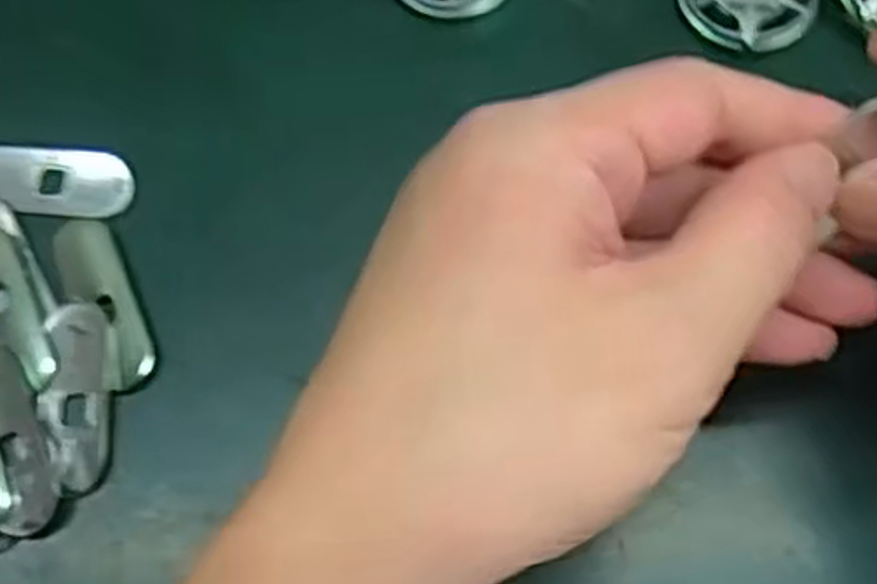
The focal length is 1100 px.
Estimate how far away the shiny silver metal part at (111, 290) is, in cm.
29.3
